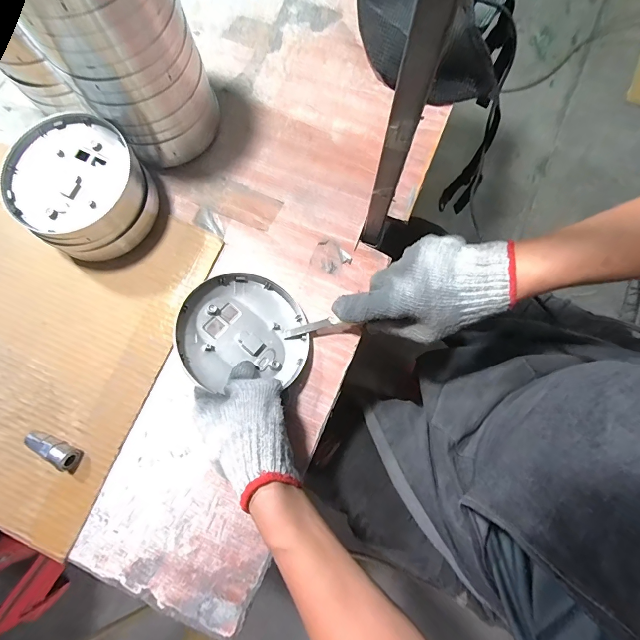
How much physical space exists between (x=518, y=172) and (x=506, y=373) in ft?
3.087

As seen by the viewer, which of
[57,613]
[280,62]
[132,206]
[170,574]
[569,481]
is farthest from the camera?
[57,613]

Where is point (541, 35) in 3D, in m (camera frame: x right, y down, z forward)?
(0.753, -0.971, 1.260)

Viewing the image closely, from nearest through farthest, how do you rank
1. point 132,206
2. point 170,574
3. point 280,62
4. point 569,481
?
1. point 569,481
2. point 170,574
3. point 132,206
4. point 280,62

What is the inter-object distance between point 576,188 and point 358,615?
4.302ft

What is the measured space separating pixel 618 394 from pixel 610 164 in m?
1.248

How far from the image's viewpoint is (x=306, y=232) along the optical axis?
1.464 feet

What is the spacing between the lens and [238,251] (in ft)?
1.457

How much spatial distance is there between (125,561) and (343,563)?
23.0cm

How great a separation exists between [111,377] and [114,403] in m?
0.028

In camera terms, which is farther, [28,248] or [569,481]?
[28,248]

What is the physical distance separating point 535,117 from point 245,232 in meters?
1.220

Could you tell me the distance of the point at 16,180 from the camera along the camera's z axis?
0.385m

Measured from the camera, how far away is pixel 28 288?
42.9 cm

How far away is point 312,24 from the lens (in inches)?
19.77

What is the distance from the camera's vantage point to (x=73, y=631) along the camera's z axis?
0.976 meters

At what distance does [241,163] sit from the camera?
1.527 ft

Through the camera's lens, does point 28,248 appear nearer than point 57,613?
Yes

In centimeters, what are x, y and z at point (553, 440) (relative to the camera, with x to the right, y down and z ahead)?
(18.7, 9.6, 30.5)

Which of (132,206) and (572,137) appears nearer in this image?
(132,206)

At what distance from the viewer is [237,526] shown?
0.387 meters

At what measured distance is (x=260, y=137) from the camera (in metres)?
0.471

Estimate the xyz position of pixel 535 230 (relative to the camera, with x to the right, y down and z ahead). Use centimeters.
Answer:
(70.4, -29.4, 122.5)
